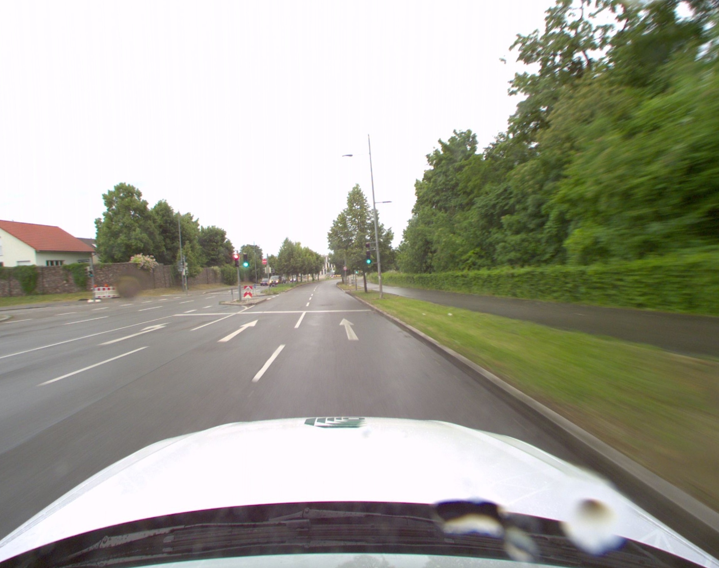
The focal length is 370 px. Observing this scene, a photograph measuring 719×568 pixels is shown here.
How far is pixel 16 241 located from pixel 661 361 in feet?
182

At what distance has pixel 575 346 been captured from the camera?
5.93m

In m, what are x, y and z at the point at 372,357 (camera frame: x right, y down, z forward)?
(0.21, 1.33, 6.82)

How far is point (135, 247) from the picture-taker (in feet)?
143

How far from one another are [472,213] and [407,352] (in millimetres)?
22810

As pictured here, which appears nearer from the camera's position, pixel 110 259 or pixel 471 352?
pixel 471 352

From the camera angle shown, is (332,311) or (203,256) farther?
(203,256)

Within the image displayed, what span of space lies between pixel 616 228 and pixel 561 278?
2959mm

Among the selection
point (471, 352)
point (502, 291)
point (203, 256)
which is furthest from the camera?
point (203, 256)

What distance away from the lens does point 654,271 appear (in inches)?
396

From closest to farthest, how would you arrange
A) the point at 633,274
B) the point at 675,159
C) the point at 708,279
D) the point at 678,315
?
the point at 678,315, the point at 708,279, the point at 675,159, the point at 633,274

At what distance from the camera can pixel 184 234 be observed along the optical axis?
2131 inches

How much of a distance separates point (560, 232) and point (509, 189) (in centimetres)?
513

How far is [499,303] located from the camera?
1366 centimetres

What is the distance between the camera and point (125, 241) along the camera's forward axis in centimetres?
4330

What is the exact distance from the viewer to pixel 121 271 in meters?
35.7

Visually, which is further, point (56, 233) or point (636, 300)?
point (56, 233)

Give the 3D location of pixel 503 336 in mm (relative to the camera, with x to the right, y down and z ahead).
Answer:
(2787, 1016, 7552)

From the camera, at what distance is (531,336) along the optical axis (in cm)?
711

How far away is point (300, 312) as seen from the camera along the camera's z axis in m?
15.5

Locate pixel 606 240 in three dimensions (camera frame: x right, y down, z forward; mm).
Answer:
(8536, -1504, 13629)

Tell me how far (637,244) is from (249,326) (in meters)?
12.1

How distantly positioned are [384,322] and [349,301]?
947 cm
